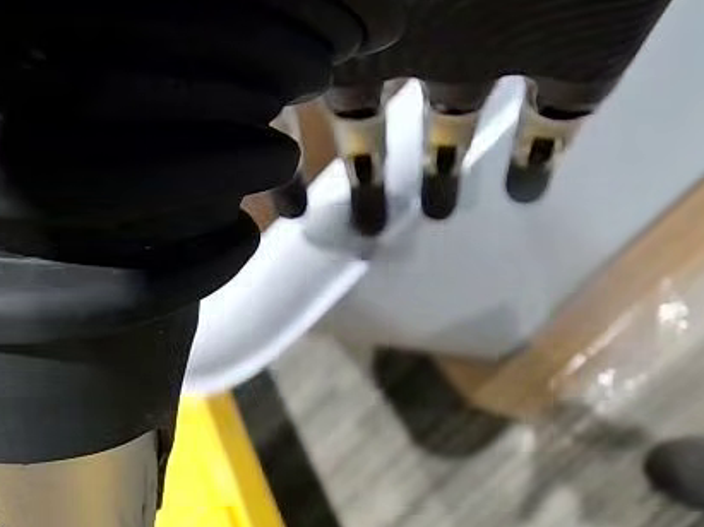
- Who's closer to the camera, pixel column 624, row 423 or pixel column 365, row 430?
A) pixel column 624, row 423
B) pixel column 365, row 430
- A
- Let me check the distance from pixel column 423, row 490 to pixel column 434, row 5.
A) 60.7 cm
B) 116.7 cm
C) 31.5 cm
- A
- How much distance separates the camera from pixel column 346, row 392?
A) 67.7 cm
B) 108.6 cm
- A
- Is it the case that pixel column 91, row 522 lies farther from the camera than pixel column 423, row 490?
A) Yes
B) No
- B
- If you measured from the camera, would pixel column 434, row 5 or pixel column 408, row 240 be closer?
A) pixel column 408, row 240
B) pixel column 434, row 5
- B
